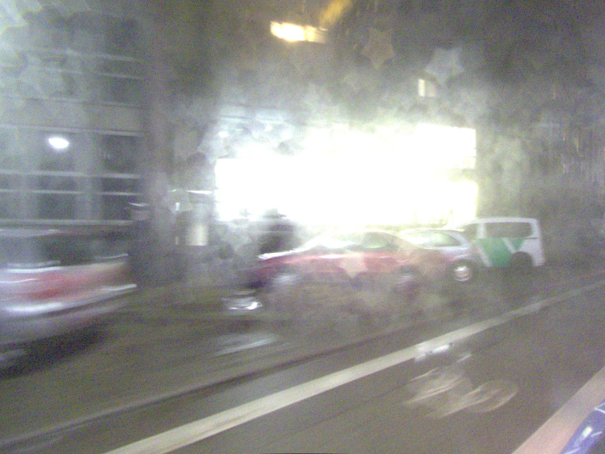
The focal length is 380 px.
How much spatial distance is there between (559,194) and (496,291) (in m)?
30.4

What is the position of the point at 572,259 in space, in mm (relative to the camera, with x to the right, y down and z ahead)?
(10141, 1186, 14028)

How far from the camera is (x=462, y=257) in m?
9.87

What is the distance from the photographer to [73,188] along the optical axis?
11915 mm

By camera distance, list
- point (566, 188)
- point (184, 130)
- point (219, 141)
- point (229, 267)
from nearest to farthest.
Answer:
point (184, 130) < point (229, 267) < point (219, 141) < point (566, 188)

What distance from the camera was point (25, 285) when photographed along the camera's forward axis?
372 cm

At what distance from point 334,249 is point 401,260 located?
1443mm

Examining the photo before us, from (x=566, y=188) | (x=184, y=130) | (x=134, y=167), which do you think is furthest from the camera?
(x=566, y=188)

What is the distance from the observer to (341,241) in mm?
8158

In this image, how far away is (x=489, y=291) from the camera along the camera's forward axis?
8.31 m

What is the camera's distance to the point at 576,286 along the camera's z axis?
9.45m

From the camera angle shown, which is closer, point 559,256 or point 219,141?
point 559,256

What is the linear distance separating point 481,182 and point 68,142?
2433 centimetres

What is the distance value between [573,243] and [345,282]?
1229cm

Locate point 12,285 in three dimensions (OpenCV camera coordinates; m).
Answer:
(-2.84, 0.55, 3.71)

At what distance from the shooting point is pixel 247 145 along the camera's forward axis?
16.8m

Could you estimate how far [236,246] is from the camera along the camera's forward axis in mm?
12214

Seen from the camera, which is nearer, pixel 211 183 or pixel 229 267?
pixel 229 267

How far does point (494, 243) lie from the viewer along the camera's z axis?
11.9m

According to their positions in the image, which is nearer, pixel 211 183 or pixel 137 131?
pixel 137 131

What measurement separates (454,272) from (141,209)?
353 inches

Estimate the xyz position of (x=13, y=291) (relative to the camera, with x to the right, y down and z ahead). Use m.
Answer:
(-2.82, 0.61, 3.69)

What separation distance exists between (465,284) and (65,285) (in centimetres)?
873
